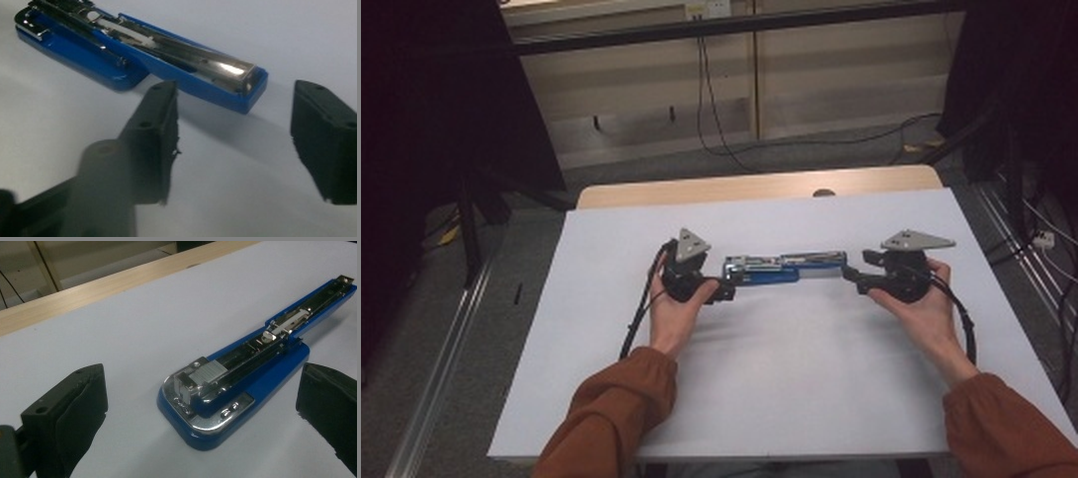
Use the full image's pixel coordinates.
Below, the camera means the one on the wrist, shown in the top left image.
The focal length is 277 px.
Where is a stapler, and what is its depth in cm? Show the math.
Pixel: (88, 60)
Edge pixels: (117, 90), (145, 23)
Apparent span = √((145 - 117)² + (90 - 23)²) = 73 px
Real span ≈ 4.7 cm
Distance = focal length · real span / apparent span = 277 · 4.7 / 73 = 17.8 cm
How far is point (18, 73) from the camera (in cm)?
20.1
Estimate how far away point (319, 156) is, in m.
0.079
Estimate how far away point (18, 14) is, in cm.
22.4
